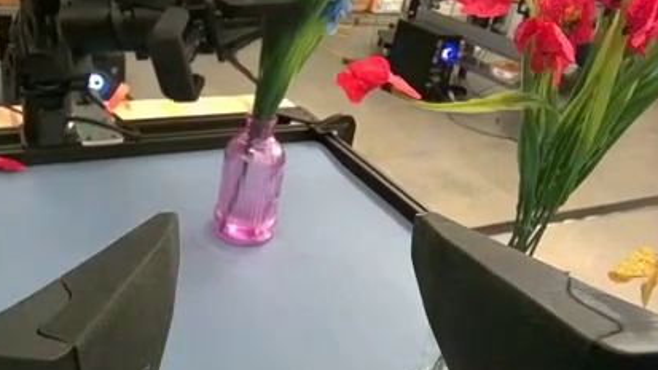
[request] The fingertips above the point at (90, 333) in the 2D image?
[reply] yes
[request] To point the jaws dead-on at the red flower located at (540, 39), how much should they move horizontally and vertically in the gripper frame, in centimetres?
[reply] right: 9.7 cm, up: 2.7 cm
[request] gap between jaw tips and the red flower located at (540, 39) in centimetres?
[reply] 14.6 cm
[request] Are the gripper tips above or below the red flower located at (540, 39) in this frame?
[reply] below
